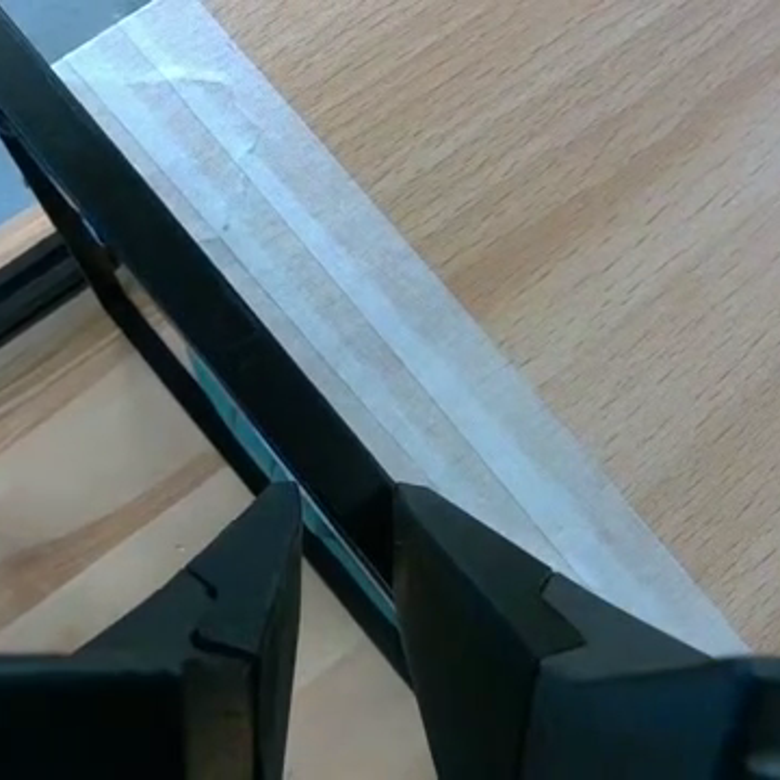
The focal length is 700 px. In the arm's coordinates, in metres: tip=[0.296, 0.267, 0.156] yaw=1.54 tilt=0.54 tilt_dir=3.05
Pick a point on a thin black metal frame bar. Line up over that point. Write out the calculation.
Thin black metal frame bar: at (157, 282)
Spot straight below the gripper: (358, 517)
Offset right in the picture ≈ -0.032 m
Offset up in the picture ≈ 0.036 m
Picture right, in the arm's axes = (cos(yaw), sin(yaw)) = (cos(1.54), sin(1.54)) = (0.031, 1.000)
Picture up, in the arm's axes = (-sin(yaw), cos(yaw)) = (-1.000, 0.031)
Move = offset right × picture right + offset up × picture up = -0.032 × (0.031, 1.000) + 0.036 × (-1.000, 0.031) = (-0.037, -0.031) m
Target = tip + move = (0.296, 0.267) + (-0.037, -0.031) = (0.259, 0.236) m
Length of the move = √((-0.037)² + (-0.031)²) = 0.048 m
Already lined up (within 0.02 m)? 0.048 ≥ 0.02, so no
